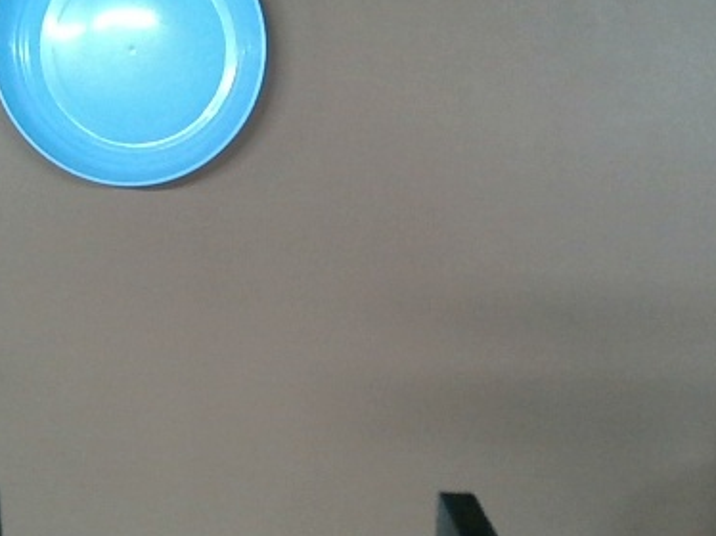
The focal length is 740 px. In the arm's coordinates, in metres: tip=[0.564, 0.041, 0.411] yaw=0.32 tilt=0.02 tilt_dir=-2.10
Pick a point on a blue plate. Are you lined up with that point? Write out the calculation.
Blue plate: at (127, 25)
Spot straight below the gripper: (264, 248)
Offset right in the image: about -0.098 m
Offset up in the image: about 0.167 m
Image right, in the arm's axes = (cos(yaw), sin(yaw)) = (cos(0.32), sin(0.32)) = (0.949, 0.315)
Image up, in the arm's axes = (-sin(yaw), cos(yaw)) = (-0.315, 0.949)
Move = offset right * image right + offset up * image up = -0.098 * (0.949, 0.315) + 0.167 * (-0.315, 0.949) = (-0.146, 0.128) m
Goal = tip + move = (0.564, 0.041) + (-0.146, 0.128) = (0.418, 0.169) m
Distance to move = sqrt((-0.146)^2 + 0.128^2) = 0.194 m
Lined up (within 0.02 m)? 0.194 >= 0.02, so no
